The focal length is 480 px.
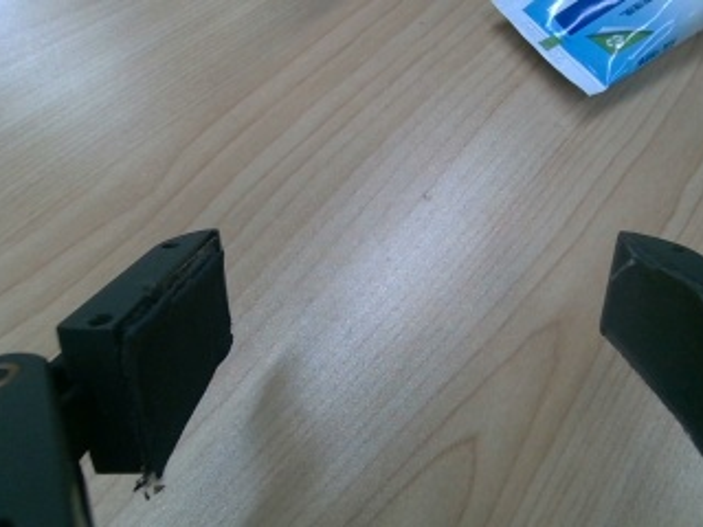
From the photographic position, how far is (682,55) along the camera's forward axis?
17.3 cm

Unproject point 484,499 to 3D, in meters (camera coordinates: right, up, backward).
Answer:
(0.032, -0.056, -0.110)

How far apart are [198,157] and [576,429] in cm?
14.1

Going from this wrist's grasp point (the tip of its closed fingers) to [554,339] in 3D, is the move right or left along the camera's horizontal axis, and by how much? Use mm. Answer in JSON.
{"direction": "right", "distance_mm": 37}

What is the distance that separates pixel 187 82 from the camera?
0.591 ft

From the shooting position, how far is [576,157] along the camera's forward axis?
0.154 m

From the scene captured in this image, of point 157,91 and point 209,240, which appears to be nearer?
point 209,240

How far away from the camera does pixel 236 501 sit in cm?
11.5

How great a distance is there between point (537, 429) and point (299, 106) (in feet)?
0.425

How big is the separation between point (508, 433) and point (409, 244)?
59 mm

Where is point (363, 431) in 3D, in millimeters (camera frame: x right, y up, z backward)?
(3, -42, -120)

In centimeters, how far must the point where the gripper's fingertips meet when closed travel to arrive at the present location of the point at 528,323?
3.9

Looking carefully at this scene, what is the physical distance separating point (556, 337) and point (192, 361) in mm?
93

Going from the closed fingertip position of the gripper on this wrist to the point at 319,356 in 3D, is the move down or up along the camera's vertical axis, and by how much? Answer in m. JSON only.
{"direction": "down", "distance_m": 0.023}

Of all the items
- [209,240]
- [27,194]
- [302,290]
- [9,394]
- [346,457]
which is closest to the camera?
[9,394]

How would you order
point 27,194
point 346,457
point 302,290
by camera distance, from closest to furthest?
point 346,457 < point 302,290 < point 27,194

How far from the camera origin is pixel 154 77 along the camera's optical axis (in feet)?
0.598

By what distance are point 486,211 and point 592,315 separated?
0.143ft

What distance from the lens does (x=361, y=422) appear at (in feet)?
0.395

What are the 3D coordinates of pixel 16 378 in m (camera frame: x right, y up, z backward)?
(-0.045, -0.016, -0.068)

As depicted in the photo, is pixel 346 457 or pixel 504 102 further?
pixel 504 102

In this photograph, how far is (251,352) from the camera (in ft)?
0.430

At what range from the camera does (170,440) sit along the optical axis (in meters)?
0.079

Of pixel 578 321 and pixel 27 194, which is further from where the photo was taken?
pixel 27 194

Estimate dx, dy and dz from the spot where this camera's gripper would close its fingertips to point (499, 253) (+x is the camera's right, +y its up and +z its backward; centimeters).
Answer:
(2.6, 0.5, -2.9)

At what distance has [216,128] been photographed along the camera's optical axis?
0.169 m

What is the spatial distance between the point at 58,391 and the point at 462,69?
0.163m
